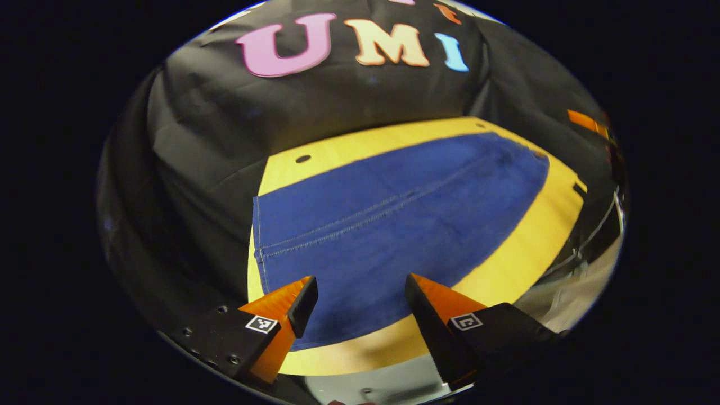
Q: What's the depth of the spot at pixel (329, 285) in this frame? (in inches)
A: 8.5 inches
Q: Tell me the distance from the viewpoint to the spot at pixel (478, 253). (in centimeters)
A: 21.0 centimeters
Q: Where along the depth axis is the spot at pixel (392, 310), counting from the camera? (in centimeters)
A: 17.8 centimeters
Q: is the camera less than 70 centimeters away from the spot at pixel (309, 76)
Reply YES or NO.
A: YES
